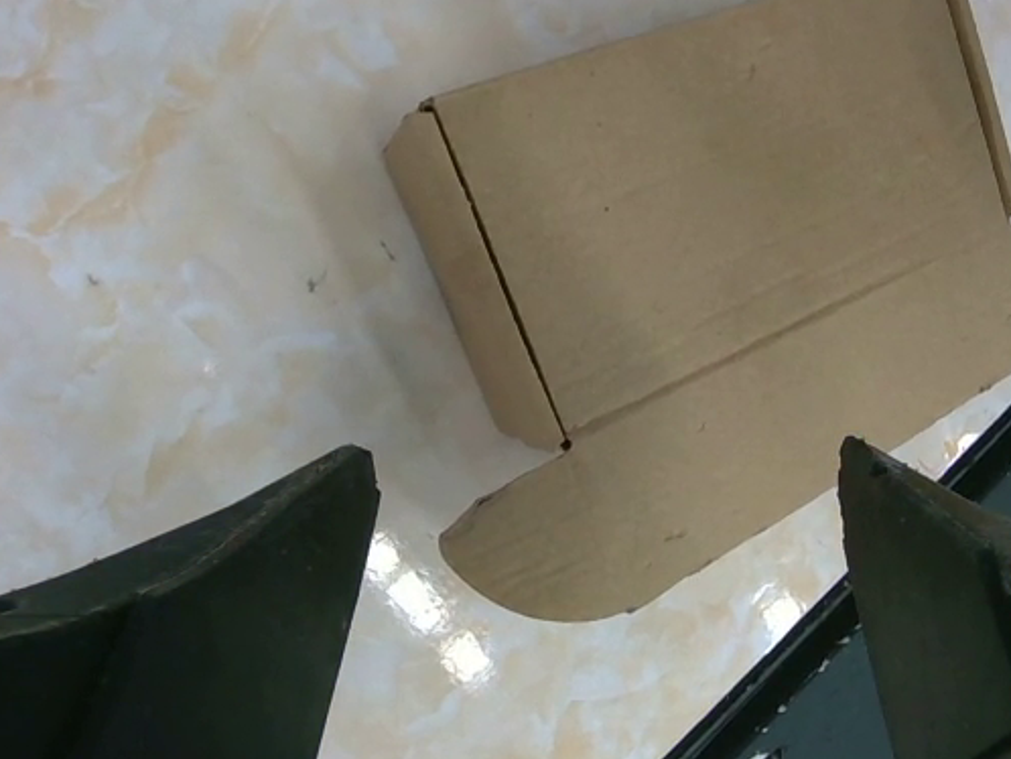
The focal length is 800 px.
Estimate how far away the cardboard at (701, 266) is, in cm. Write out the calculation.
Real size ≈ 13.8 cm
Edge pixels: (634, 40), (777, 518)
Size in the image = √((777 − 634)² + (518 − 40)²) = 499 px
Distance from the camera = focal length × real size / size in the image = 800 × 13.8 / 499 = 22.1 cm
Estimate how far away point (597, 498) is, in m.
0.206
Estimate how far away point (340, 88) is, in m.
0.228
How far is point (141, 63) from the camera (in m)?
0.208
